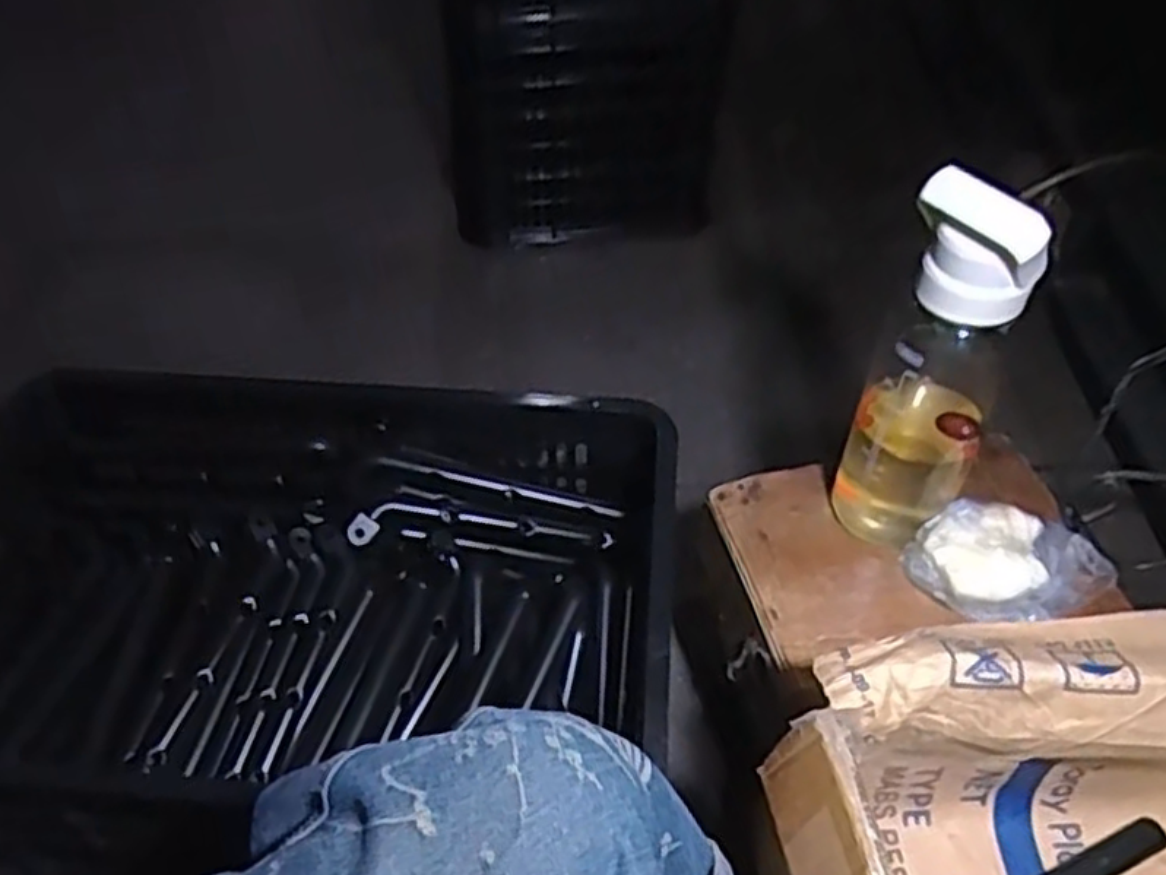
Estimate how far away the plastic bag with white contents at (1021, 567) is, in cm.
72.7
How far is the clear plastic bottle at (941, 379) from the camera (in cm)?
69.0
